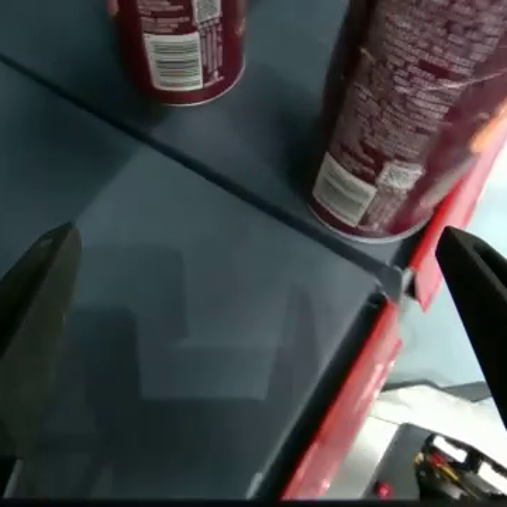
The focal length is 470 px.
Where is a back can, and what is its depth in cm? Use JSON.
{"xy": [179, 51], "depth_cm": 21.7}
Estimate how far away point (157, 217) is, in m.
0.226
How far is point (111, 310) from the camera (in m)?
0.208
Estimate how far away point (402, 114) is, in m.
0.141
